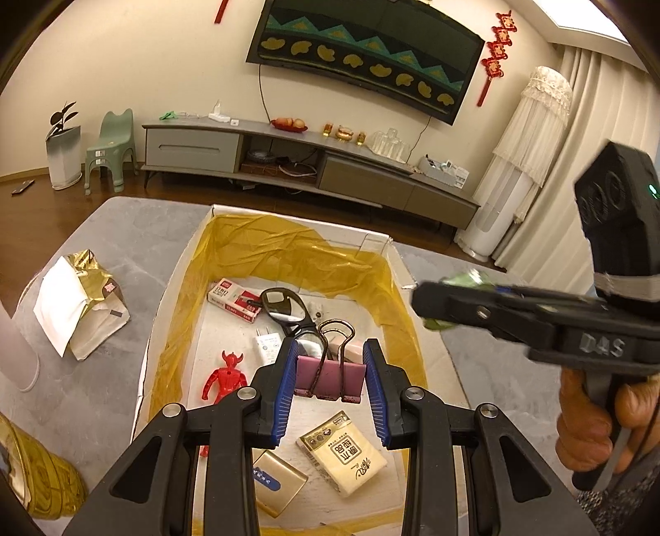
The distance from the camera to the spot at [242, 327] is 12 inches.
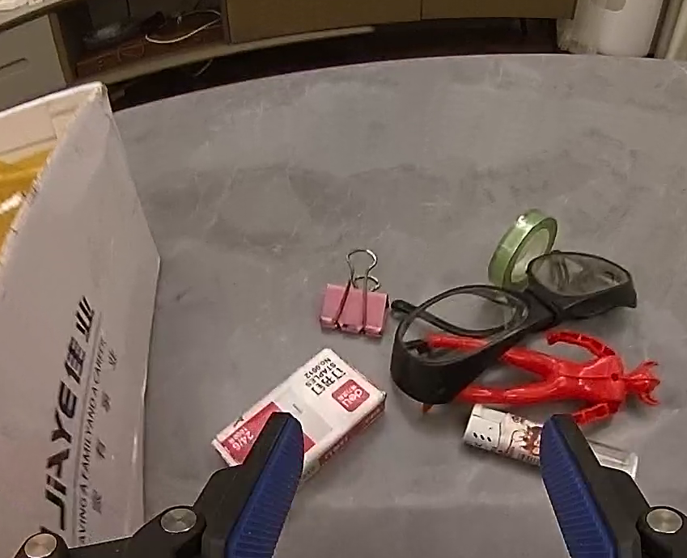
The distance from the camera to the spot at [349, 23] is 52 inches.
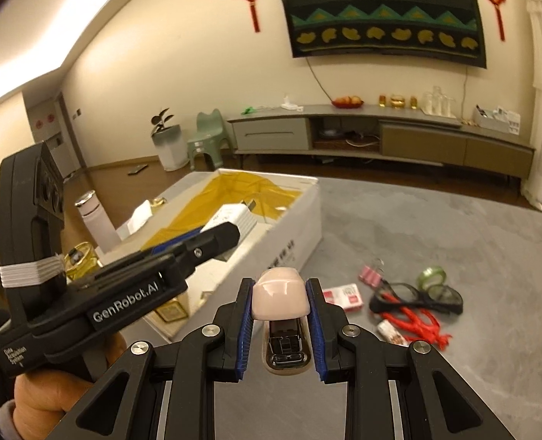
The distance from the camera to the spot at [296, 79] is 64 inches.
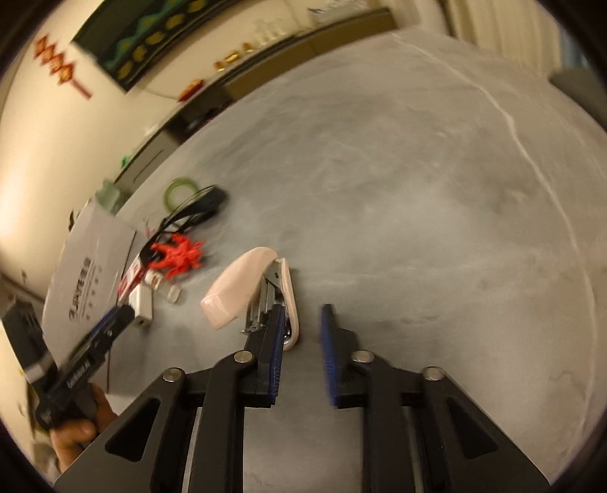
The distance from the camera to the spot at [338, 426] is 4 inches.
